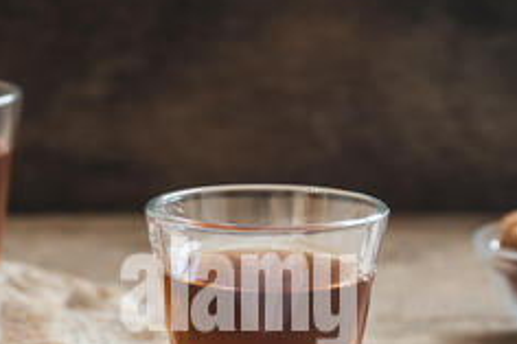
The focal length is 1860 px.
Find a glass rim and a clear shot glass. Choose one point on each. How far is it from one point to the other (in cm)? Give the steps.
Glass rim: at (266, 228), depth ~ 35.9 cm
Clear shot glass: at (266, 342), depth ~ 37.3 cm
Difference in the image plane ~ 2.2 cm
Depth difference = 37.3 - 35.9 = 1.4 cm
Straight-line distance = sqrt(difference in the image plane**2 + depth difference**2) = sqrt(2.2**2 + 1.4**2) = 2.6 cm
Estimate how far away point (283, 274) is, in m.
0.374
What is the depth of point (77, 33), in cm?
67.0
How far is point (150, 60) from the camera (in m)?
0.676
